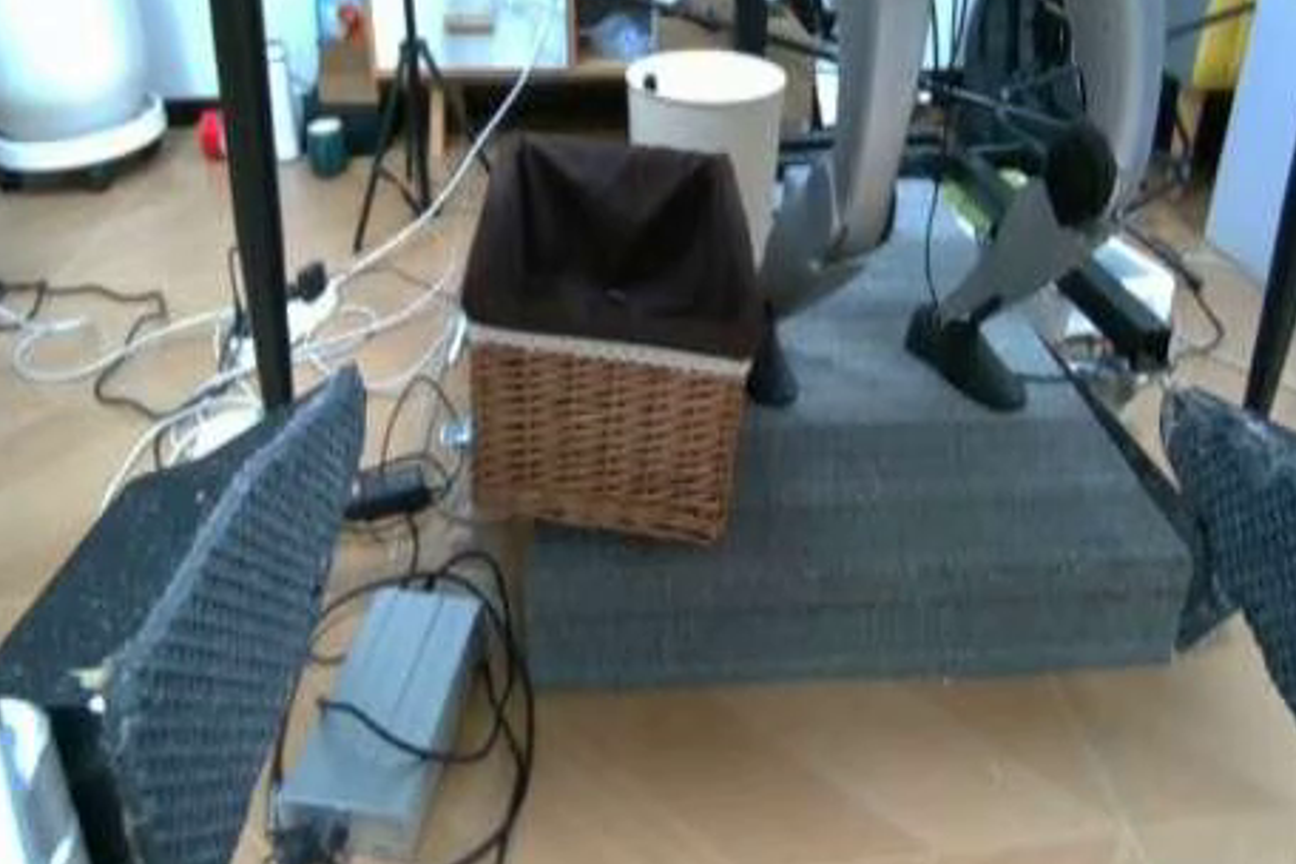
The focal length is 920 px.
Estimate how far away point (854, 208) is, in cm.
108.5
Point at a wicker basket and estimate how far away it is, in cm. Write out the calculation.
Location: (606, 365)
Endpoints: (473, 421), (736, 454)
Size in the image = √((736 − 473)² + (454 − 421)²) = 265 px
True size ≈ 29.3 cm
Distance = focal length × true size / size in the image = 920 × 29.3 / 265 = 101.7 cm
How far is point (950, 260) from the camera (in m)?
1.65
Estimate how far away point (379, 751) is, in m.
0.95
